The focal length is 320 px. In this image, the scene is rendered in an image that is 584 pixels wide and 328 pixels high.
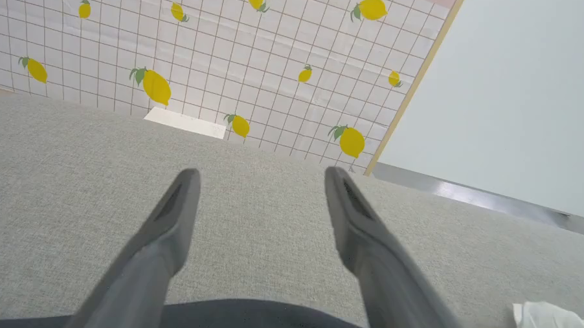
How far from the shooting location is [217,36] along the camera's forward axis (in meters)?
0.76

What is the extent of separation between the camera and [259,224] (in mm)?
283

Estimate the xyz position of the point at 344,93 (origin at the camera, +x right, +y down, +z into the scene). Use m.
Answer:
(0.131, -0.185, 0.851)

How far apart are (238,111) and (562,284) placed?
70.9cm

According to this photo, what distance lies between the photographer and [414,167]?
3.915 feet

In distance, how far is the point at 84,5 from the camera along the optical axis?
0.69 metres

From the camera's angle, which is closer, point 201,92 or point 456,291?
point 456,291

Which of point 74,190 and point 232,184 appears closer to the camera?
point 74,190

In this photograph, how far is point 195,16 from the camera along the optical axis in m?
0.73

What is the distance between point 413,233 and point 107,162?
0.32 meters

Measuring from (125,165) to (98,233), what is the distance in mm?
88

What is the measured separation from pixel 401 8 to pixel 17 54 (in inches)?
38.08

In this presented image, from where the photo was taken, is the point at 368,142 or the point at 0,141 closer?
the point at 0,141

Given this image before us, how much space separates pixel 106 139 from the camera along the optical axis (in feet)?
1.03

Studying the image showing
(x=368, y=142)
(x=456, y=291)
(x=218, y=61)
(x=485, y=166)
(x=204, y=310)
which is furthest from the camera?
(x=485, y=166)

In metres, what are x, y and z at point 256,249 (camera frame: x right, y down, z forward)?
(-0.029, 0.068, 0.256)

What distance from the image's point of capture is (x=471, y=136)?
114.5cm

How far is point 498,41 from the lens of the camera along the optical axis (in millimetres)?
986

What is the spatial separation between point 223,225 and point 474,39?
100.6 centimetres

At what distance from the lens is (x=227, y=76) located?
2.650 feet

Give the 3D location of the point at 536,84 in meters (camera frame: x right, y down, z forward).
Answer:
(0.750, -0.247, 1.066)

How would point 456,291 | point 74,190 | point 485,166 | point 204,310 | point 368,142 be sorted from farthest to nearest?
point 485,166
point 368,142
point 456,291
point 74,190
point 204,310

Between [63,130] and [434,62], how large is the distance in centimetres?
99.4
